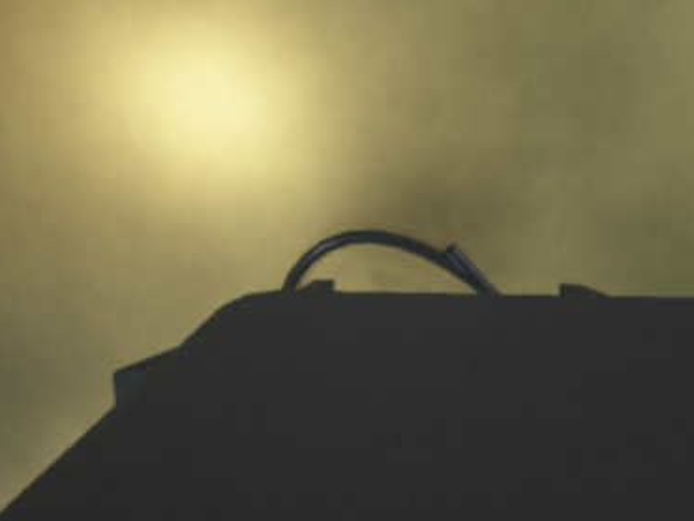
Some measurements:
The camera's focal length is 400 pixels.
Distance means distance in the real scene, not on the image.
Pixel <398, 289> lies at a distance from pixel <102, 207> of about 148 mm.
In this image, the depth of pixel <449, 207> is roughly 184 mm.
Going straight from pixel <593, 152> to pixel <554, 10> covers 66 mm.
The range from the camera to pixel <398, 289> is 198 mm.
The distance between the camera and pixel <182, 325> comes out to 214 mm.
The Euclidean distance from pixel <182, 325> to pixel <237, 246> measures 51 mm.
